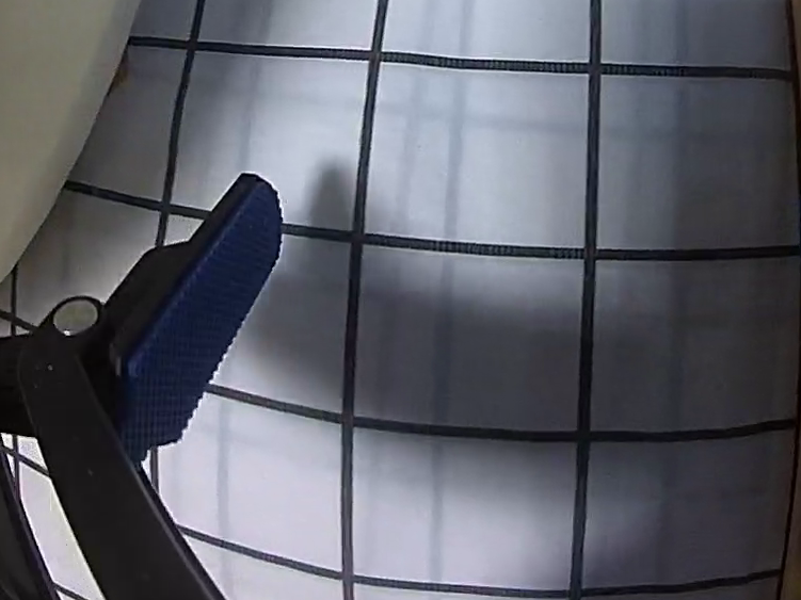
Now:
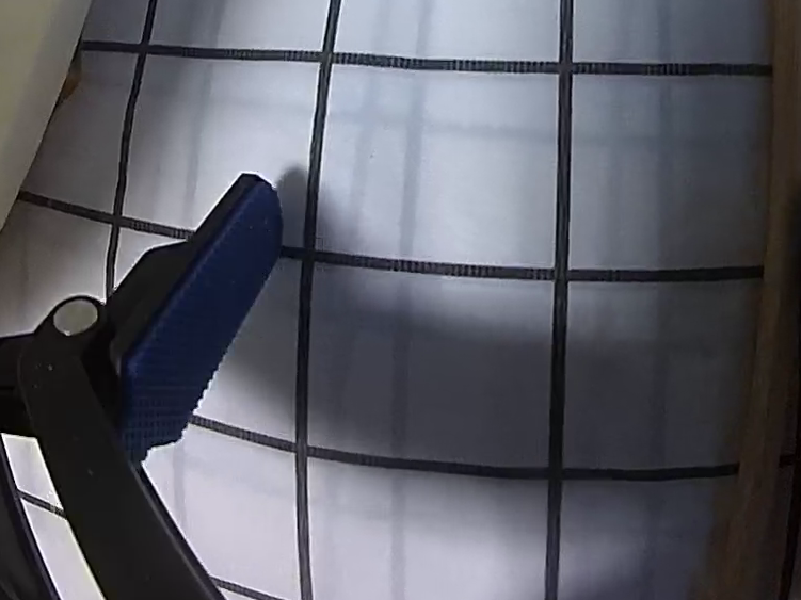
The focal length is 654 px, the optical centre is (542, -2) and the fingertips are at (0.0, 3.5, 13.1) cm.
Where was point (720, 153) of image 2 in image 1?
[730, 147]
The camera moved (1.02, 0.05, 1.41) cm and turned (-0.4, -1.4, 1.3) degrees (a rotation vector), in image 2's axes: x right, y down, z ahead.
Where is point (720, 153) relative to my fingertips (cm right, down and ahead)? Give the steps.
Same point in image 1: (730, 147)
Lens distortion: small
With the camera's turn undone = (730, 147) rotated by (0.4, 1.4, -1.3) degrees = (750, 139)
Parallax in x = 750 - 720 = 30 px
Pixels from centre = 750 - 542 = 208 px
Depth = (focal length × move right - pixels from centre × move ahead) / parallax = (654 × 1.02 - 208 × 1.41) / 30 = (667.08 - 293.28) / 30 = 373.8 / 30 = 12.5 cm
Right of the camera ≈ 3.6 cm
Down from the camera ≈ 3.1 cm
Offset = (right, down, depth) - fingertips = (3.6, 3.1, 12.5) - (0.0, 3.5, 13.1) = (3.6, -0.4, -0.6) cm
Between the fingers? maybe
